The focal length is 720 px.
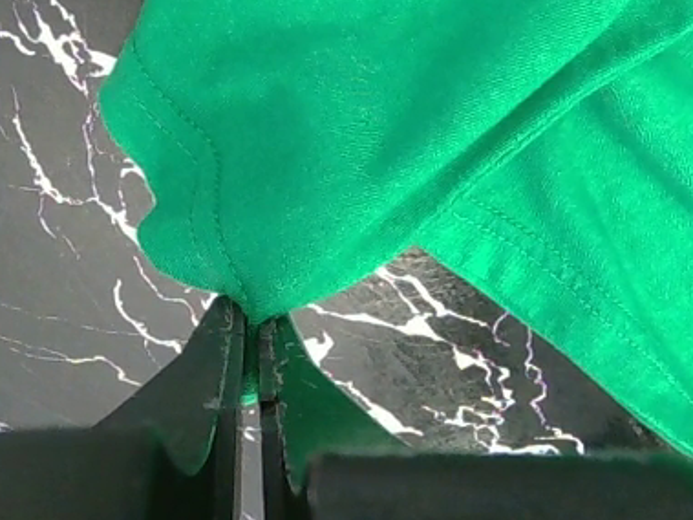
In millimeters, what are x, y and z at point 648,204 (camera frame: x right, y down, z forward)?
(79, -15, 196)

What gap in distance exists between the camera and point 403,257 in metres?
0.207

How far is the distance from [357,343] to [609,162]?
9.0 cm

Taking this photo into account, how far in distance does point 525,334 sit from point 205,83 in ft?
0.415

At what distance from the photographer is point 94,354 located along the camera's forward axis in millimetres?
229

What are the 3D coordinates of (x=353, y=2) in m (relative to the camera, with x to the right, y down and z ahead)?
(0.001, -0.056, 0.155)

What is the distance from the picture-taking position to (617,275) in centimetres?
20.3

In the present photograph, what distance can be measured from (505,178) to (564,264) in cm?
3.1

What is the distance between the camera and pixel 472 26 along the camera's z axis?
0.154 metres

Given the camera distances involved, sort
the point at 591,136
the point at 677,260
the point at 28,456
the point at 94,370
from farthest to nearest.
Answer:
the point at 94,370 > the point at 677,260 > the point at 591,136 > the point at 28,456

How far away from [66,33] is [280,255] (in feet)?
0.262

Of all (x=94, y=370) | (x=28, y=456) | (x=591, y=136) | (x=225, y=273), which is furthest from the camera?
(x=94, y=370)

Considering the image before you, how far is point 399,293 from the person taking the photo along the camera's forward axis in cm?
21.5

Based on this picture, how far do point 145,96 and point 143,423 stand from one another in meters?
0.096

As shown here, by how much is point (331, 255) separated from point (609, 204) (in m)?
0.086

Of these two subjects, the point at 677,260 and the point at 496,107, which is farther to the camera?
the point at 677,260

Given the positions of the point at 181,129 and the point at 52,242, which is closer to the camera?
the point at 181,129

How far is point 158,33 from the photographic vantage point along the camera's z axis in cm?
15.1

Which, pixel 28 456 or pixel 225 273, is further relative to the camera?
pixel 225 273

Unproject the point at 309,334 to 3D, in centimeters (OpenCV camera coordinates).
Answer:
(-1.2, 2.3, 22.4)

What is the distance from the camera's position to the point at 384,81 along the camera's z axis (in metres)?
0.155

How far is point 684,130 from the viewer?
182 millimetres

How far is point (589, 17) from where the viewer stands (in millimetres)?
152
